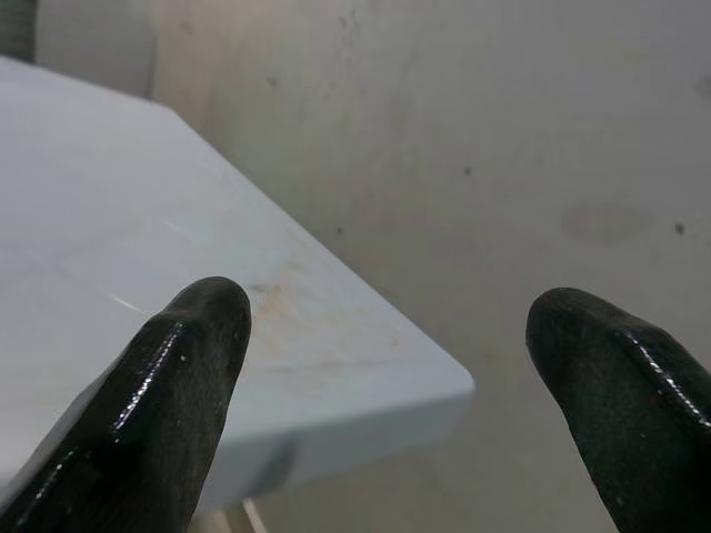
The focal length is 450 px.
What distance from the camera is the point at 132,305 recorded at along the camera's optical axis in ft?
0.749

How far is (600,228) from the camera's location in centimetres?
44.7

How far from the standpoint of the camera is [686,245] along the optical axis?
39.5 centimetres

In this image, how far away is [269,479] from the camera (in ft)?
0.668

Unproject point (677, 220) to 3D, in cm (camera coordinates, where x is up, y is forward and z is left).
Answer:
(4.0, 40.1, -28.2)

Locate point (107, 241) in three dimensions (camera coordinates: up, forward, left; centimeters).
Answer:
(1.5, 28.0, 16.0)

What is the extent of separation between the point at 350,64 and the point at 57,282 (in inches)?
26.31

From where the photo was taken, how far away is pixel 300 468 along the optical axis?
0.216 metres

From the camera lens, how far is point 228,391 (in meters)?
0.090

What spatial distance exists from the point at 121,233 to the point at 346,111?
548mm

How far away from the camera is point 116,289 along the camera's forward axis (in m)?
0.237

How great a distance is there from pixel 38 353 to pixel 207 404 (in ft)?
0.469

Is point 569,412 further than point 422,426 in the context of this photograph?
No

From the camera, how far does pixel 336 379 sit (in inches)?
9.59

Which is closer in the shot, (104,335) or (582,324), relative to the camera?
(582,324)

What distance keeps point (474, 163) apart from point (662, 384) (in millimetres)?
521

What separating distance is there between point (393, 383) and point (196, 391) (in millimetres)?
209

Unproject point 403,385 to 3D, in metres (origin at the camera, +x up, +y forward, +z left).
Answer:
(-0.073, 0.271, -0.025)

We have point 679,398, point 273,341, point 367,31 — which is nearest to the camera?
point 679,398

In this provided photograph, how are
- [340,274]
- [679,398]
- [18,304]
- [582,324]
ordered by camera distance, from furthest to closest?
[340,274], [18,304], [582,324], [679,398]

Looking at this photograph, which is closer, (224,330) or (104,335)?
(224,330)

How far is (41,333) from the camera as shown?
0.187 m
